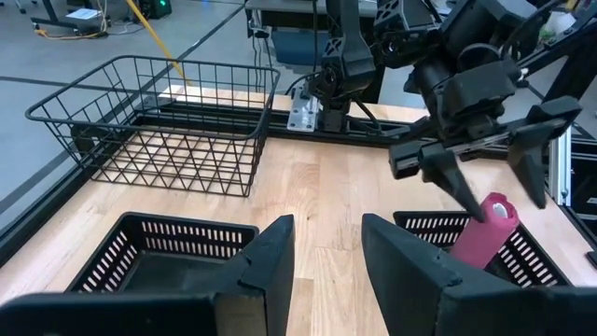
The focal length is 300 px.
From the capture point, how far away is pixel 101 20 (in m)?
3.618

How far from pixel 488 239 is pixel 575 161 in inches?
16.27

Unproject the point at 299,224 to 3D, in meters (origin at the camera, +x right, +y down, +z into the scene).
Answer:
(-0.002, 0.072, 0.410)

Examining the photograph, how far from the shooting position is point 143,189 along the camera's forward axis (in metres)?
0.444

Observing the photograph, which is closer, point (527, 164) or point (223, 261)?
point (527, 164)

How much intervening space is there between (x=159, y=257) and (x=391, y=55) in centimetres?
37.1

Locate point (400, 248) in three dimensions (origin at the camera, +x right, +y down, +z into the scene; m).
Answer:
(0.025, 0.019, 0.076)

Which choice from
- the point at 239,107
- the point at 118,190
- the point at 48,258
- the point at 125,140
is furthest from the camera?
the point at 239,107

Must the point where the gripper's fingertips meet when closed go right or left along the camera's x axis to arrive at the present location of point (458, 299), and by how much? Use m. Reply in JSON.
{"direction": "right", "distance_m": 0.018}

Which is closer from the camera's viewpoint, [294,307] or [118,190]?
[294,307]

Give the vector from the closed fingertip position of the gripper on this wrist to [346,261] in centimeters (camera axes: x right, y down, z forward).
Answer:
(4.5, 9.1, 25.8)

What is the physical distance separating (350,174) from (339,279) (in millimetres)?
197

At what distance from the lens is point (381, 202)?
45.3 cm

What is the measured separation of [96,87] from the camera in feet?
8.315

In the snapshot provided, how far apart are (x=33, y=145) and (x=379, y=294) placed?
8.157ft

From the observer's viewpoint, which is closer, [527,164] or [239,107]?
[527,164]

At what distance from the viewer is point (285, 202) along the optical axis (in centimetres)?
44.1

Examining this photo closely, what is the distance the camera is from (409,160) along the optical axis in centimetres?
31.5

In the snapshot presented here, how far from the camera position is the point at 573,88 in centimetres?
46.5

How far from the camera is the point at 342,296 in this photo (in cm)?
33.3

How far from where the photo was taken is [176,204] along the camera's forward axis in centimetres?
42.5

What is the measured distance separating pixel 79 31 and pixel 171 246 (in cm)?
439.9

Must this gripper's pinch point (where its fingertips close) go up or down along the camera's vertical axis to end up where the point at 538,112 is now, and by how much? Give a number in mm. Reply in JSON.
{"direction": "up", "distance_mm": 76}

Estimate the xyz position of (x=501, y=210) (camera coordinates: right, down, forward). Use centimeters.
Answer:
(19.0, 3.7, 28.4)

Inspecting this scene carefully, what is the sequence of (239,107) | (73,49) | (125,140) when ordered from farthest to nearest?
(73,49), (239,107), (125,140)

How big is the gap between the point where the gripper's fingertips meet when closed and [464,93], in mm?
231

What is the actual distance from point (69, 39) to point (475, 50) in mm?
4357
